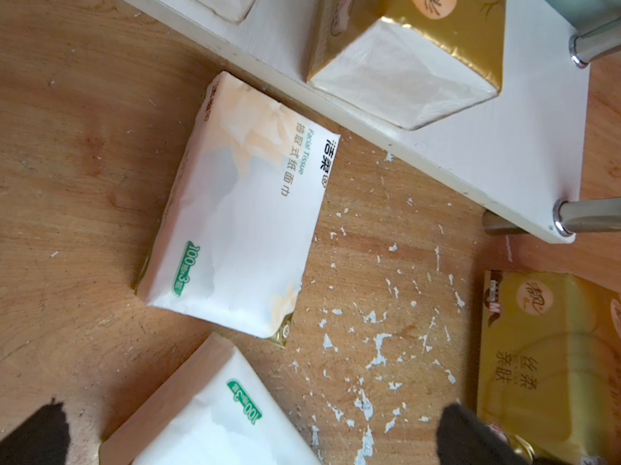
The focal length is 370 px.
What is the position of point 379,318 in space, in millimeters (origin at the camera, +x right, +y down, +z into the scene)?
(54, 66, 330)

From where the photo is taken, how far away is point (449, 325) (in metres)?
0.373

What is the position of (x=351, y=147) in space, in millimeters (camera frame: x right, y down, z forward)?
(33, -69, 327)

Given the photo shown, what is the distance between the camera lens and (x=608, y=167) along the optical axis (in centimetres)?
55.4

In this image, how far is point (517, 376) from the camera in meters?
0.343

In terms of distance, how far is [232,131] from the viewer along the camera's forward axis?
209 mm

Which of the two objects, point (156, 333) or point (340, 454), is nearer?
point (156, 333)

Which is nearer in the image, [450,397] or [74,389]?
[74,389]

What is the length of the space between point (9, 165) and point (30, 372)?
11.2 cm

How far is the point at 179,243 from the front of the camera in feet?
0.625

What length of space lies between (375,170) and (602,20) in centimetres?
25.5

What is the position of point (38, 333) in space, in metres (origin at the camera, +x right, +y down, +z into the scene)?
(-0.157, 0.055, 0.194)

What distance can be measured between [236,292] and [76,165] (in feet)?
0.409

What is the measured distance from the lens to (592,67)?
556mm

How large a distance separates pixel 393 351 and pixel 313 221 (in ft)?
0.505

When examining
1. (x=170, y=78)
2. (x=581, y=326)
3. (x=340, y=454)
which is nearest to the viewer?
(x=170, y=78)

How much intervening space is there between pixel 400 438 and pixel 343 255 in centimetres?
14.9

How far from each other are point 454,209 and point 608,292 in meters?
0.131

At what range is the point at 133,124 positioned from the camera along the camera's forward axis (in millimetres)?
229

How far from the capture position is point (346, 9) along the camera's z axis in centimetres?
19.7

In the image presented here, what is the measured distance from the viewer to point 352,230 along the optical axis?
0.322 meters

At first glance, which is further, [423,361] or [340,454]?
[423,361]

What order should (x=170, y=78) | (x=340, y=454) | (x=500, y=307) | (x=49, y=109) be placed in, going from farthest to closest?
(x=500, y=307), (x=340, y=454), (x=170, y=78), (x=49, y=109)
